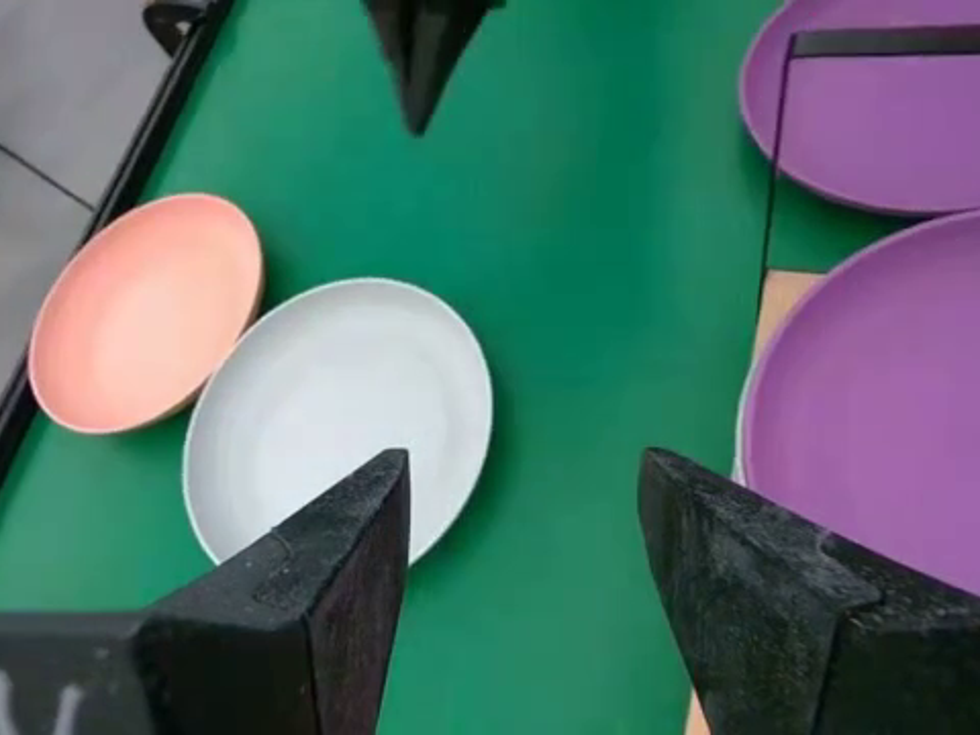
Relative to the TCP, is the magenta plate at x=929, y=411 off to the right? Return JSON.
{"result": true}

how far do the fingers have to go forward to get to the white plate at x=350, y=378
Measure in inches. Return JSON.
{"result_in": 11.4}

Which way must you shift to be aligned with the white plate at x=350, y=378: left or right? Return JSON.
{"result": "left"}

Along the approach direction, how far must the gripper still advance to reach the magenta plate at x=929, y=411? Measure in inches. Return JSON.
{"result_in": 5.6}

